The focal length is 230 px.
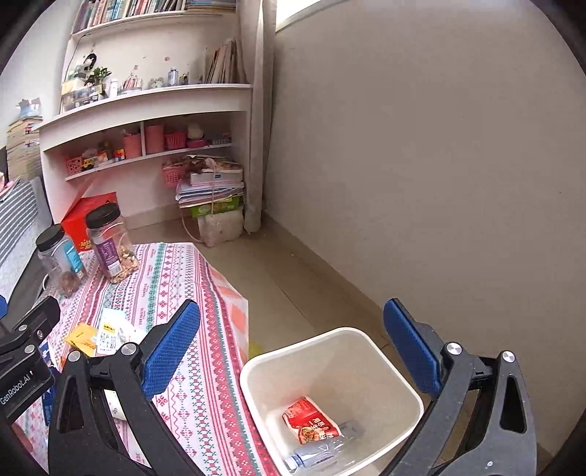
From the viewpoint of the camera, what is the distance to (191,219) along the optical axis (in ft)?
3.479

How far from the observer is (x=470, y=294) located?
38.2cm

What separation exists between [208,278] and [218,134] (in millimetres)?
865

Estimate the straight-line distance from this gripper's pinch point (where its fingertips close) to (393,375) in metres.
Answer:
0.276

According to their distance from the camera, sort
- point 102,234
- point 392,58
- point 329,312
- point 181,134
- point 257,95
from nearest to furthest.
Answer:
point 102,234
point 392,58
point 329,312
point 257,95
point 181,134

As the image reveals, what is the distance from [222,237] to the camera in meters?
1.036

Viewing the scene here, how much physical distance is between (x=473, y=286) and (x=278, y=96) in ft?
3.278

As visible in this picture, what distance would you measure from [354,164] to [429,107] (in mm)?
288

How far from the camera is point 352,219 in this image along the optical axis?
2.234 feet

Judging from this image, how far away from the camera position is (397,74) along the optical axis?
16.01 inches

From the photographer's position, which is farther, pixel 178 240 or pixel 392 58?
pixel 178 240

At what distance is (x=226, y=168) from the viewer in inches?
37.81

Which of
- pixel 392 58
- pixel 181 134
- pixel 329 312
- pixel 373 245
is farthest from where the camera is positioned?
pixel 181 134

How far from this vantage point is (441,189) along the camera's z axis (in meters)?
0.413

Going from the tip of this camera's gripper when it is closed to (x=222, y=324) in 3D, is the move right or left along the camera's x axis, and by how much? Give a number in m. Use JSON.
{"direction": "left", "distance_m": 0.124}

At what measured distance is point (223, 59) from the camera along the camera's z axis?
0.813 metres

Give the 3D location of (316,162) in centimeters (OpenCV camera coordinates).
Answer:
(8.4, -27.3, 76.4)

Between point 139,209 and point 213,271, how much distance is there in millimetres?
892

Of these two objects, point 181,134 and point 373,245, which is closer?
point 373,245

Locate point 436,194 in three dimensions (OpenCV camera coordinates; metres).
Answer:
(0.323, -0.100, 0.427)

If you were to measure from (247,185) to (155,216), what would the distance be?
0.666m

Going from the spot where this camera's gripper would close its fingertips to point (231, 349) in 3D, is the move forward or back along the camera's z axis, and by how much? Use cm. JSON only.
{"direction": "forward", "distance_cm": 18.6}

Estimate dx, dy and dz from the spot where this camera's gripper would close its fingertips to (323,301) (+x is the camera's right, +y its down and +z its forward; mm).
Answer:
(107, 181, 640)

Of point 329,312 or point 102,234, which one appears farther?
point 329,312

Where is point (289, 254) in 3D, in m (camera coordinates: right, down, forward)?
(-0.019, 0.068, 1.013)

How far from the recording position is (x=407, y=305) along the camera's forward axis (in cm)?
54.7

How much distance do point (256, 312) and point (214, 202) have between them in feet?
1.737
